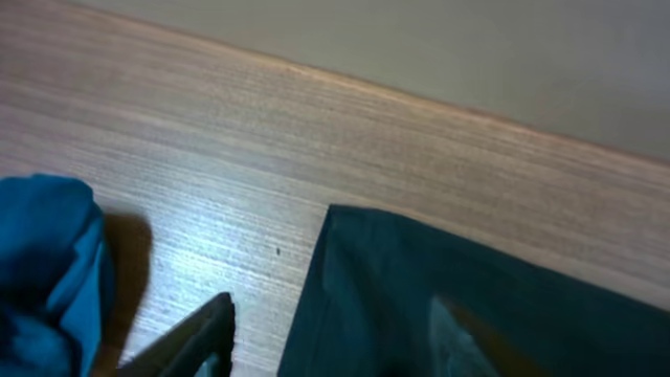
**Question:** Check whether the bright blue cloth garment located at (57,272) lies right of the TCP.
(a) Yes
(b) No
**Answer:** (b) No

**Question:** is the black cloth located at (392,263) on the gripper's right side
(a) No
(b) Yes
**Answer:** (b) Yes

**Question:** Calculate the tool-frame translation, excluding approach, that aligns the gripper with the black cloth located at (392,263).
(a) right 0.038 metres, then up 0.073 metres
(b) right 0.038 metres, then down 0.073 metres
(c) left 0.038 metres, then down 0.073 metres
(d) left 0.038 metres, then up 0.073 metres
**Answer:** (b) right 0.038 metres, then down 0.073 metres

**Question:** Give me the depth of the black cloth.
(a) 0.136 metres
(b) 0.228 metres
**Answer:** (b) 0.228 metres

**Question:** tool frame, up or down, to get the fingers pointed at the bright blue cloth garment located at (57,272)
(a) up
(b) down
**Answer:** (b) down

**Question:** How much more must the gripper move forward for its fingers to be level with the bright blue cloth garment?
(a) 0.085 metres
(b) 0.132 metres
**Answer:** (a) 0.085 metres

